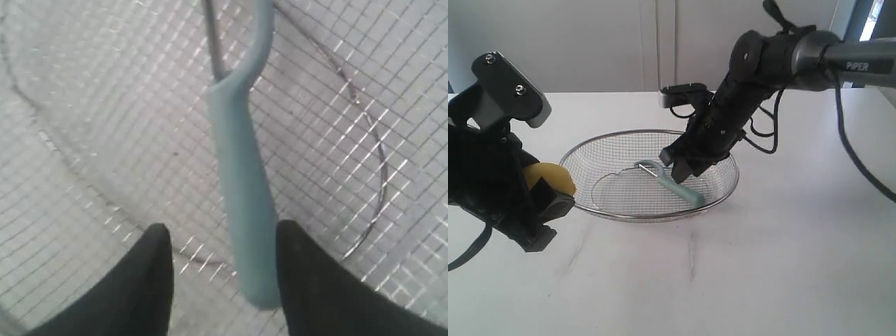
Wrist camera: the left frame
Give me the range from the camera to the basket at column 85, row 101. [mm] 194 mm
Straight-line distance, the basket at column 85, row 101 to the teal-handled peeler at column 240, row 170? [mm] 97 mm
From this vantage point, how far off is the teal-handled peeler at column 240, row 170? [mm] 148 mm
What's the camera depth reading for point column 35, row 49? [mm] 195 mm
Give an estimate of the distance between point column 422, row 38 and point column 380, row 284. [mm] 110 mm
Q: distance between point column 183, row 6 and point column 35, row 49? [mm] 80 mm
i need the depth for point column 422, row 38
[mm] 159 mm
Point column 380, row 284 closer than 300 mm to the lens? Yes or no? yes
